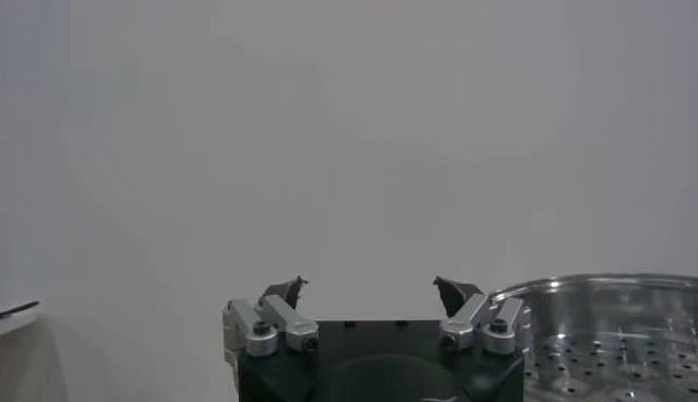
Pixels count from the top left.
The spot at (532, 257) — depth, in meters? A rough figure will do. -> 0.63m
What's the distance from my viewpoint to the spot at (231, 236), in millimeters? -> 631mm
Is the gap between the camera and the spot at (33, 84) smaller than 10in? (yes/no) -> no
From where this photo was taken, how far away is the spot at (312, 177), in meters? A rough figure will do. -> 0.62m
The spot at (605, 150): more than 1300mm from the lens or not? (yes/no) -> no
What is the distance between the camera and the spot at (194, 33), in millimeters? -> 593mm
